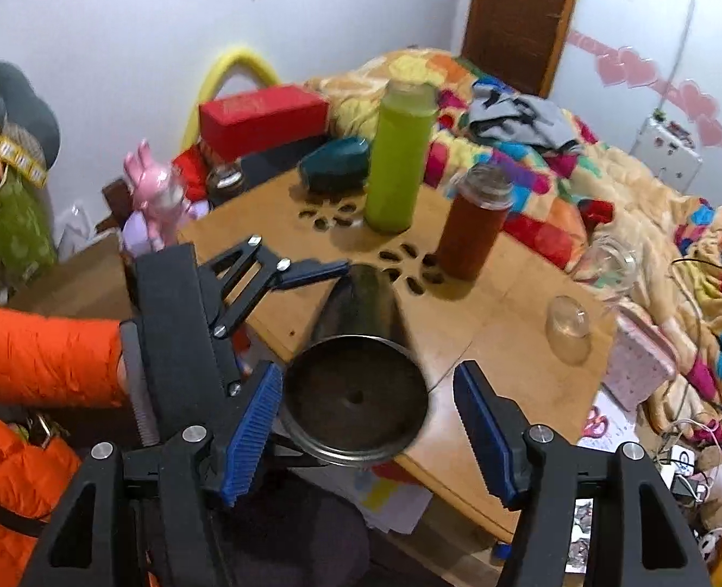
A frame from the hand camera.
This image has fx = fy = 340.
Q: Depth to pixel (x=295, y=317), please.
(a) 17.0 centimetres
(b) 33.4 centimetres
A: (b) 33.4 centimetres
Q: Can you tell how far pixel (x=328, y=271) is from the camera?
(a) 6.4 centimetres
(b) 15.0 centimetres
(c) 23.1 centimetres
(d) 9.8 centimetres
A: (c) 23.1 centimetres
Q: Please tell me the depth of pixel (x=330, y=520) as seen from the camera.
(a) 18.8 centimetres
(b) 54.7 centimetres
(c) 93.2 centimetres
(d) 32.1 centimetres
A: (d) 32.1 centimetres
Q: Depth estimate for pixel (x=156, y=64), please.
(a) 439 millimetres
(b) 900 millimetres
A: (b) 900 millimetres
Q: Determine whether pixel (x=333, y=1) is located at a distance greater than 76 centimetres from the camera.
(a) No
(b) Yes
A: (b) Yes
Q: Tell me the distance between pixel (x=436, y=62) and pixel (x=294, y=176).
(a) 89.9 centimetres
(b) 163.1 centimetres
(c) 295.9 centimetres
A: (a) 89.9 centimetres
